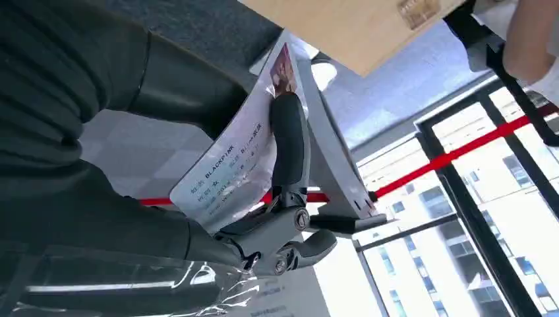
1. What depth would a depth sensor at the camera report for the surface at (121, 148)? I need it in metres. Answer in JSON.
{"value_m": 2.04}
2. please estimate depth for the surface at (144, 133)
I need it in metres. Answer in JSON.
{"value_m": 1.97}
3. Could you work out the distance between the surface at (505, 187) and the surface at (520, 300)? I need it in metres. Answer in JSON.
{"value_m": 1.06}
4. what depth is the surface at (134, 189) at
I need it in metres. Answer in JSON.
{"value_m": 2.73}
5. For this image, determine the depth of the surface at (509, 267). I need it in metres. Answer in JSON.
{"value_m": 2.72}
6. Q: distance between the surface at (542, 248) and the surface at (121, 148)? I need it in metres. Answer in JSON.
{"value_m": 3.71}
